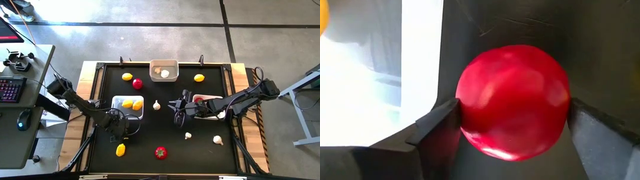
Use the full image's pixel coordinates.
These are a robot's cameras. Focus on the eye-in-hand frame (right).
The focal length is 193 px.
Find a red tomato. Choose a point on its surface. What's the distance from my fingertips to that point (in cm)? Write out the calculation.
Where the fingertips would meet: pixel (515, 108), depth ≈ 11.0 cm
Red tomato: pixel (511, 100), depth ≈ 8.9 cm
Forward = object depth - fingertip depth = 8.9 - 11.0 = -2.1 cm
Right of the fingertips ≈ -0.4 cm
Down from the fingertips ≈ -0.7 cm
Straight-line distance = √(forward² + right² + down²) = √((-2.1)² + (-0.4)² + (-0.7)²) = 2.2 cm
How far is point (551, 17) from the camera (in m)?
0.128
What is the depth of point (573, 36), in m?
0.130
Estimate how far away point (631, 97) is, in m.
0.139
